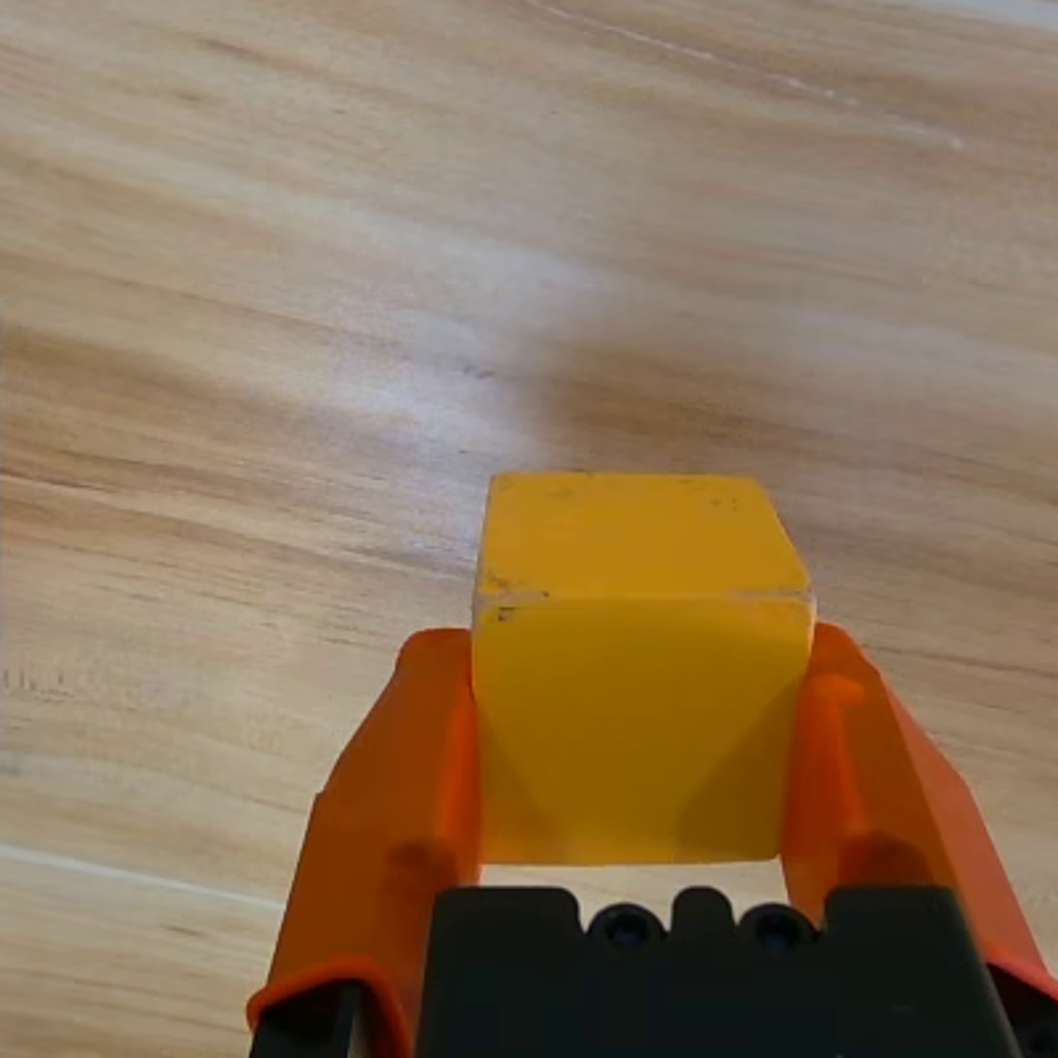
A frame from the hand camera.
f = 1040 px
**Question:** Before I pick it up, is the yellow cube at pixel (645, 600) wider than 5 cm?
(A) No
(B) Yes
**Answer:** (A)

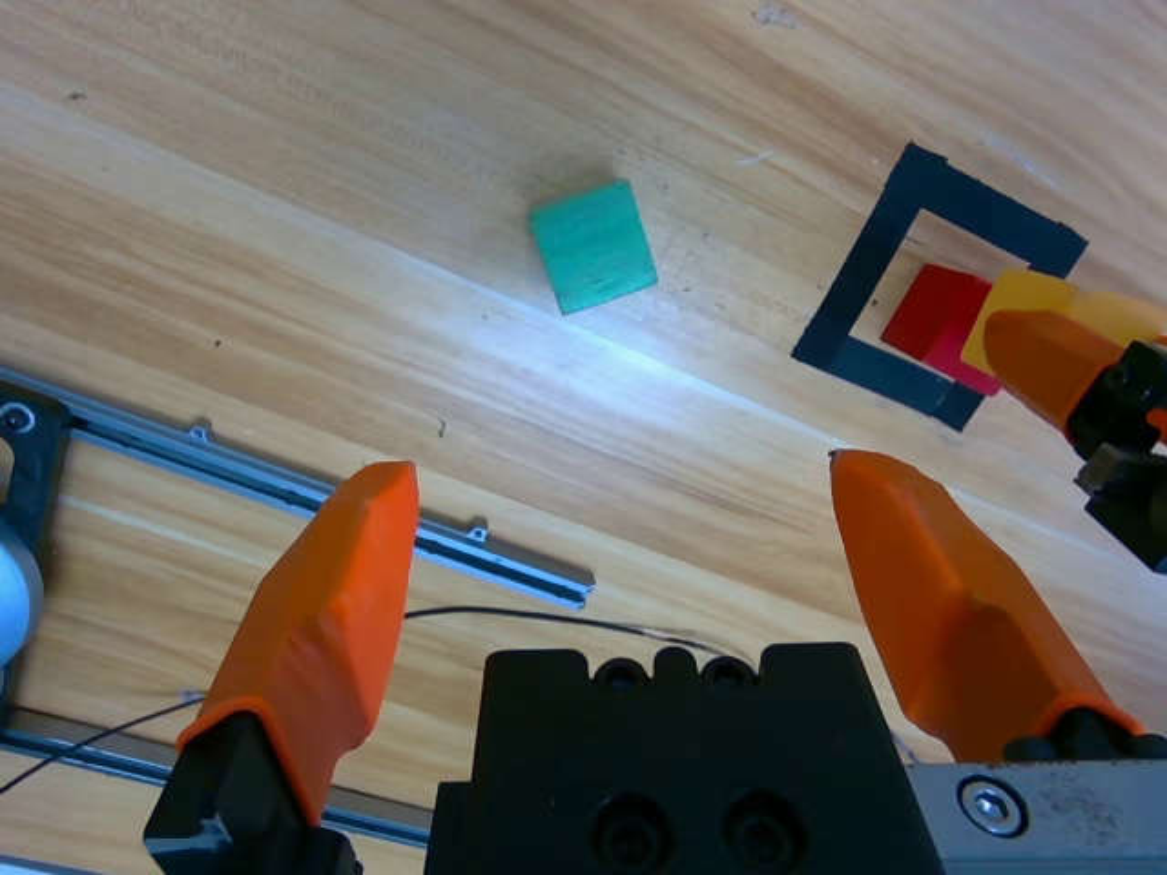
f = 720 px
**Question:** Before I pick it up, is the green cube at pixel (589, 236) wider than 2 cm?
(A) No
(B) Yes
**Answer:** (B)

